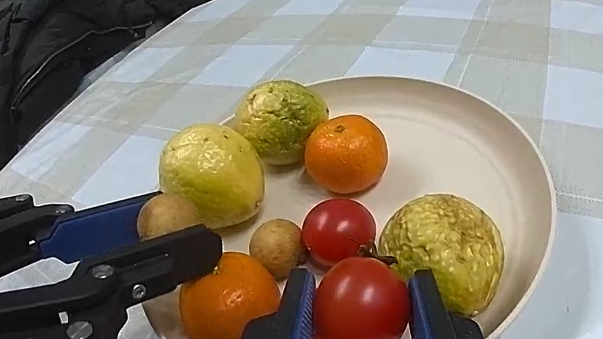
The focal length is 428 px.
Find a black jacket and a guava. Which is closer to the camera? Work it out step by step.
Black jacket: pixel (62, 34), depth ≈ 67.0 cm
Guava: pixel (440, 242), depth ≈ 14.2 cm
Depths: 14.2 < 67.0
Closer: guava
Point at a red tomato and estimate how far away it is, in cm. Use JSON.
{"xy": [360, 308], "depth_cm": 11.2}
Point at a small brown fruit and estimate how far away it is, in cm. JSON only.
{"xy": [276, 247], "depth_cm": 18.2}
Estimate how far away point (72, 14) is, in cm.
70.2
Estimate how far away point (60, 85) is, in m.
0.664
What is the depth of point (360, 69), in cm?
33.8
